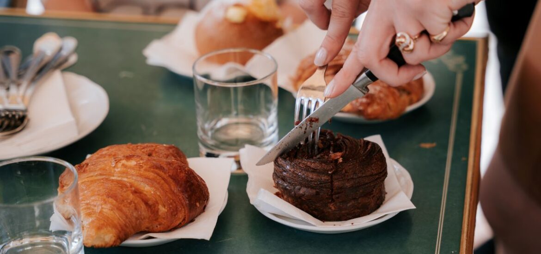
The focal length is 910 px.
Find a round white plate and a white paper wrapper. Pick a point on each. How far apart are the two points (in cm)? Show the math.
Round white plate: pixel (348, 228), depth ≈ 74.7 cm
White paper wrapper: pixel (210, 214), depth ≈ 75.3 cm
Offset across the image ≈ 11.5 cm
Depth offset = 75.3 - 74.7 = 0.6 cm
Straight-line distance = √(offset across the image² + depth offset²) = √(11.5² + 0.6²) = 11.5 cm
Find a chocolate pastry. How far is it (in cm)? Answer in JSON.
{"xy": [333, 177], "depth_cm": 74.6}
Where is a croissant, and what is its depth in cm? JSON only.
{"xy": [135, 192], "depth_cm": 71.9}
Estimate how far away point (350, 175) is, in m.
0.75
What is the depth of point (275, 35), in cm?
110.5
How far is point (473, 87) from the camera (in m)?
1.03
